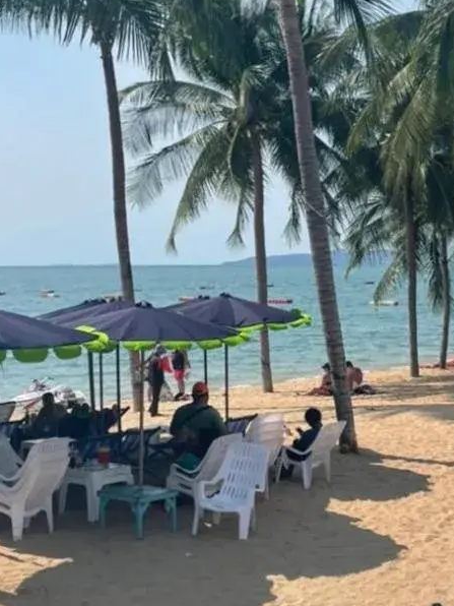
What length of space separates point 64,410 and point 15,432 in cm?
172

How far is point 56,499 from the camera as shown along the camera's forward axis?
11376 mm

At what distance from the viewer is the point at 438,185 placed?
27118 millimetres

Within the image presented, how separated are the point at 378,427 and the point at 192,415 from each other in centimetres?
566

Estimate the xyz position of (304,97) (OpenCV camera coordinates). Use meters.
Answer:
(1.01, -2.66, 14.88)

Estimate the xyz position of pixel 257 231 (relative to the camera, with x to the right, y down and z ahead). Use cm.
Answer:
(71, -163, 2628)

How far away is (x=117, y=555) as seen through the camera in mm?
9664

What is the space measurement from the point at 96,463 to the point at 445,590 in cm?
404

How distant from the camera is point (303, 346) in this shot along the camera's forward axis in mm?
58909

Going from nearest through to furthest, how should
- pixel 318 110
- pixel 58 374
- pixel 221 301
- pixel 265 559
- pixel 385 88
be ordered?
1. pixel 265 559
2. pixel 221 301
3. pixel 385 88
4. pixel 318 110
5. pixel 58 374

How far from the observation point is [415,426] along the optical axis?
1674 centimetres

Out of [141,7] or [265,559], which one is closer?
[265,559]

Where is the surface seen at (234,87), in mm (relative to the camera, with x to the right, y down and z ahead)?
(181, -4712, 25397)

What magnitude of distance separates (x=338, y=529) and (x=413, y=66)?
39.5 feet

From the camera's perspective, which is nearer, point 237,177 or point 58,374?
point 237,177

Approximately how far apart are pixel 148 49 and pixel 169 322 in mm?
6854

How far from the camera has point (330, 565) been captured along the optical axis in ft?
30.3

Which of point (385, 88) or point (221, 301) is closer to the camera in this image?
point (221, 301)

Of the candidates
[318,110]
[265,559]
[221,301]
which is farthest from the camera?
[318,110]

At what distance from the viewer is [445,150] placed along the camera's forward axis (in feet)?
86.2

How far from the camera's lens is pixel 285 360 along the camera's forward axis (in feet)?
163

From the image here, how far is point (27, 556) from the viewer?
970cm

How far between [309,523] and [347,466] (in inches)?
114
